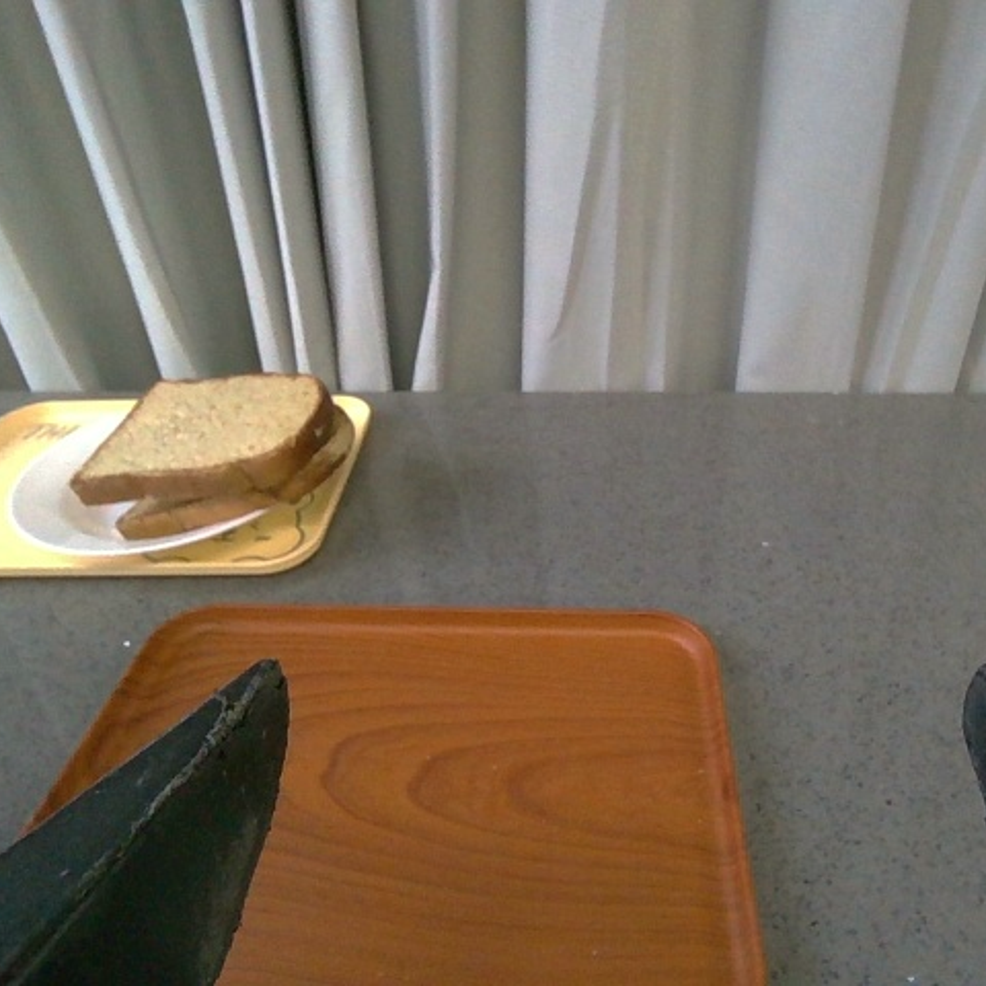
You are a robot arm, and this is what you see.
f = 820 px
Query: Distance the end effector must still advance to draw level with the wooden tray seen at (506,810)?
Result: The wooden tray seen at (506,810) is 16.9 cm ahead.
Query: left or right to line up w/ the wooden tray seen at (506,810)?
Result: For the wooden tray seen at (506,810), it's left.
